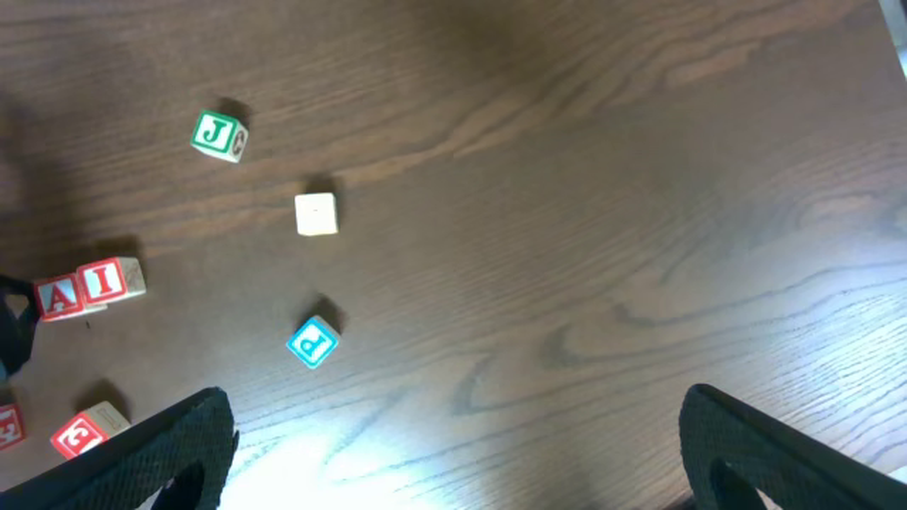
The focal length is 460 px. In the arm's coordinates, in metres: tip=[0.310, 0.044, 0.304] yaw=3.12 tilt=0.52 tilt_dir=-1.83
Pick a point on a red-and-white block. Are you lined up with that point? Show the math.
Red-and-white block: at (58, 291)
Spot straight below the gripper: (401, 320)
Gap right in the picture ≈ -0.258 m
Gap up in the picture ≈ 0.024 m
Picture right, in the arm's axes = (cos(yaw), sin(yaw)) = (cos(3.12), sin(3.12)) = (-1.000, 0.022)
Picture up, in the arm's axes = (-sin(yaw), cos(yaw)) = (-0.022, -1.000)
Move = gap right × picture right + gap up × picture up = -0.258 × (-1.000, 0.022) + 0.024 × (-0.022, -1.000) = (0.257, -0.030) m
New position = tip + move = (0.310, 0.044) + (0.257, -0.030) = (0.567, 0.014) m
Distance to move = √(0.257² + (-0.030)²) = 0.259 m
Lined up (within 0.02 m)? 0.259 ≥ 0.02, so no
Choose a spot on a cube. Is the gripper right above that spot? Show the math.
Cube: at (316, 204)
Spot straight below the gripper: (401, 320)
Gap right in the picture ≈ -0.071 m
Gap up in the picture ≈ 0.095 m
Picture right, in the arm's axes = (cos(yaw), sin(yaw)) = (cos(3.12), sin(3.12)) = (-1.000, 0.022)
Picture up, in the arm's axes = (-sin(yaw), cos(yaw)) = (-0.022, -1.000)
Move = gap right × picture right + gap up × picture up = -0.071 × (-1.000, 0.022) + 0.095 × (-0.022, -1.000) = (0.069, -0.097) m
New position = tip + move = (0.310, 0.044) + (0.069, -0.097) = (0.379, -0.053) m
Distance to move = √(0.069² + (-0.097)²) = 0.119 m
Lined up (within 0.02 m)? 0.119 ≥ 0.02, so no
